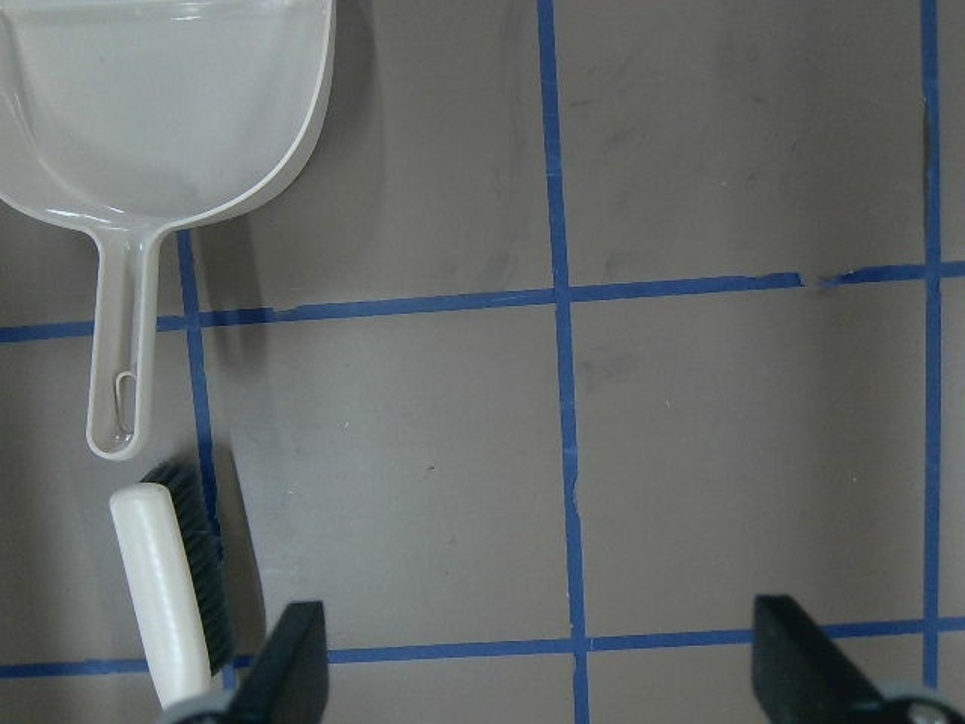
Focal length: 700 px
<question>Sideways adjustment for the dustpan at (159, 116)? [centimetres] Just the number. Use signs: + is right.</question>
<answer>-22.2</answer>
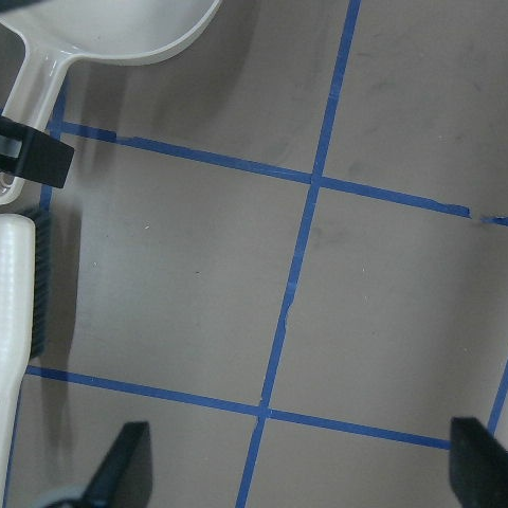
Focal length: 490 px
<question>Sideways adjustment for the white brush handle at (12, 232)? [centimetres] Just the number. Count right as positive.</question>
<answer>-22.0</answer>
